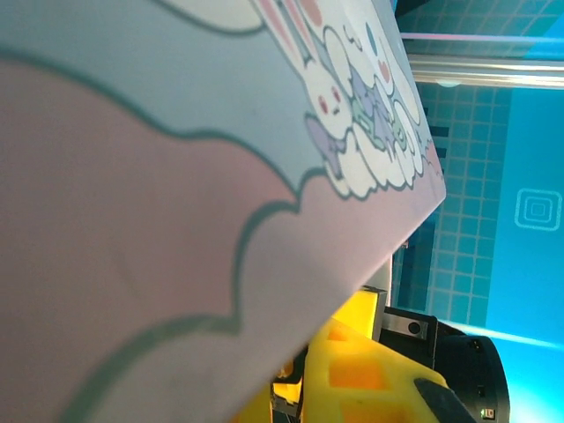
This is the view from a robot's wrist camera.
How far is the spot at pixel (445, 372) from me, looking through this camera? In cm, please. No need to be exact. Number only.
21
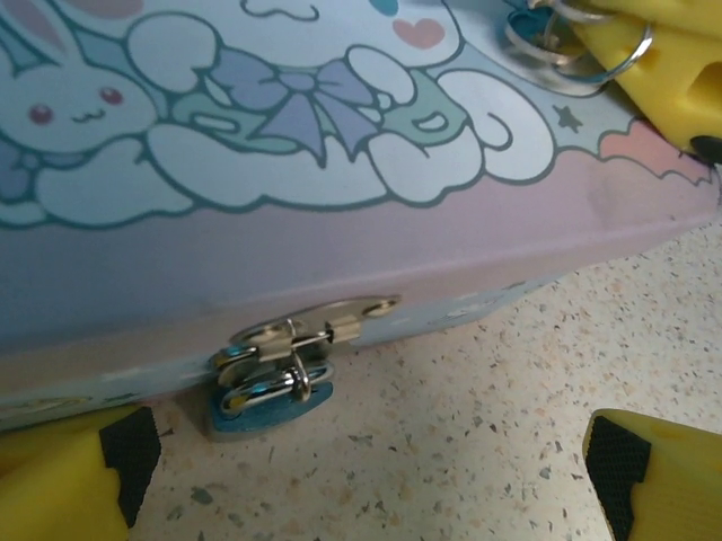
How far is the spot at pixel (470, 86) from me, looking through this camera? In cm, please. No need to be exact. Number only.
7
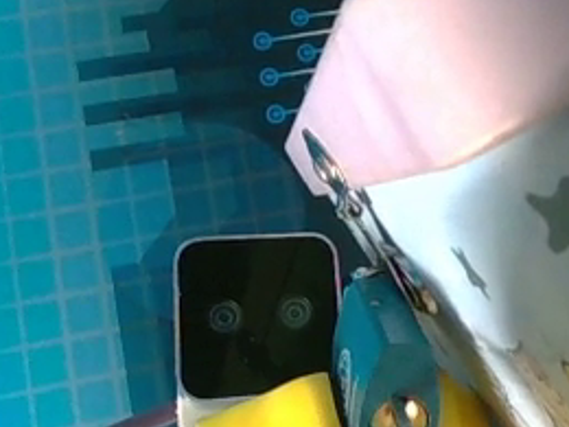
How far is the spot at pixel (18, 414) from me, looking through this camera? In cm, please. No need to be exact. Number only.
77
